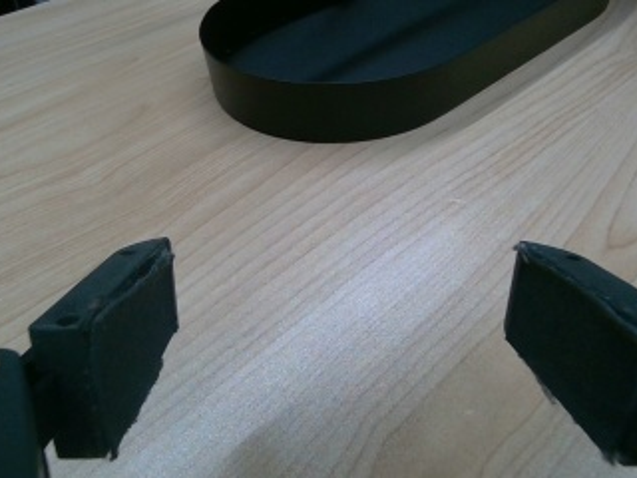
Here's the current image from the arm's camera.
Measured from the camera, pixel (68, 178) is 202 millimeters away.
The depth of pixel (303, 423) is 122 millimeters.
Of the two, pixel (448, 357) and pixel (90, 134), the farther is pixel (90, 134).
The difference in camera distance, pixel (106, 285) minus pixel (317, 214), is -105 millimeters.
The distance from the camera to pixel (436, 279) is 152 millimeters.
